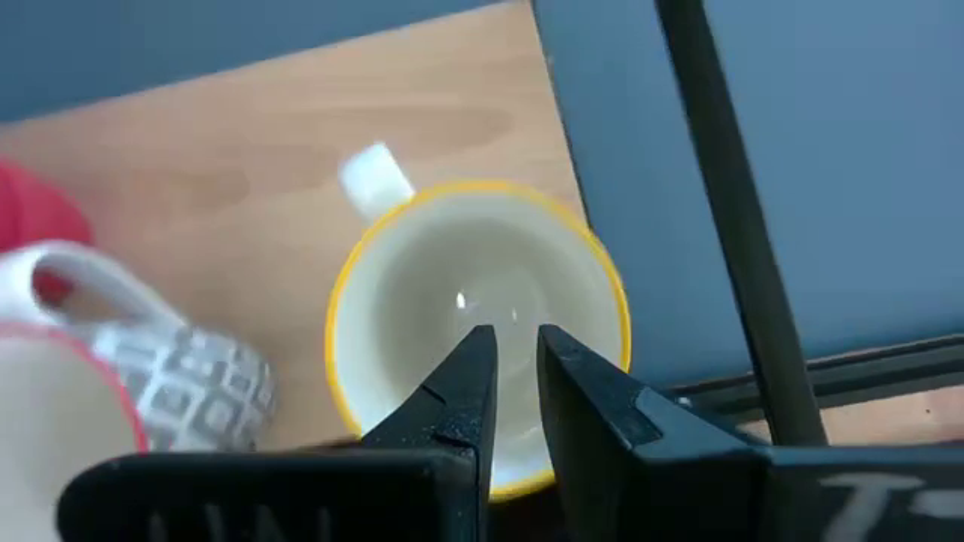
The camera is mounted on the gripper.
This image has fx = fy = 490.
1. Suppose a grasp at the current spot misses the mug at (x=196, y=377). Seen from the camera, which side of the empty grasp is the mug on, left or right?
left
2. After turning the printed photo 180 degrees, which side of the handle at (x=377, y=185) is the mug on, left or right?
right
3. Trimming the picture strip by strip from its top, does the handle survive longer than the mug?
no
4. In a sideways sweep starting at the far right edge of the camera view, does the gripper line up with the handle before or after its current spot?
after
